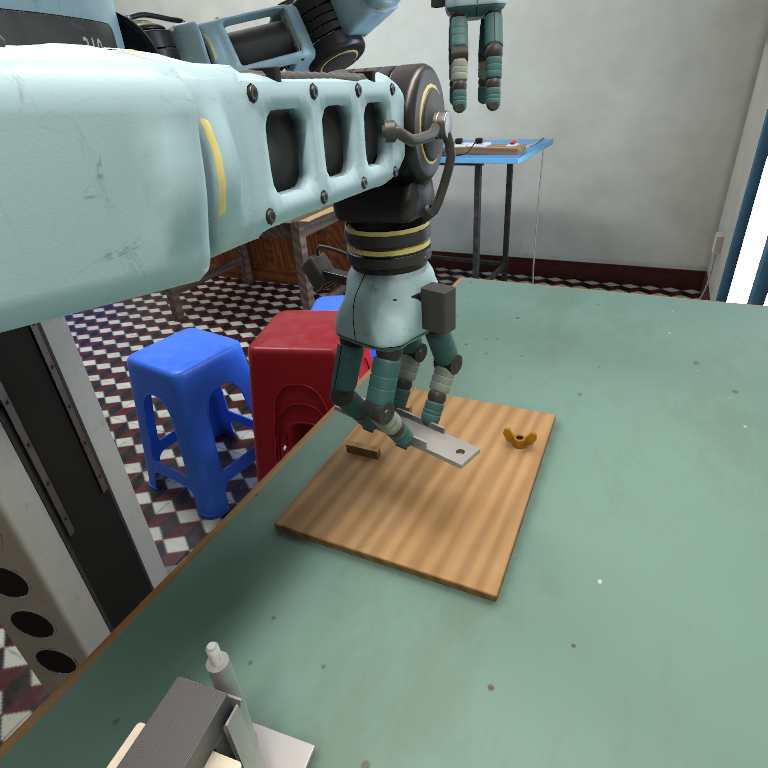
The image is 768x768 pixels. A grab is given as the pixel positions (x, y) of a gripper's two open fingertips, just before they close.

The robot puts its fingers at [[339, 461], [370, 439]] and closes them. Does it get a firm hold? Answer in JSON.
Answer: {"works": true}

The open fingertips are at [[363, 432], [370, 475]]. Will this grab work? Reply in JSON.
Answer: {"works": true}

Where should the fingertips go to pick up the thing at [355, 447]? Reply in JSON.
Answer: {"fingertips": [[338, 442], [392, 462]]}

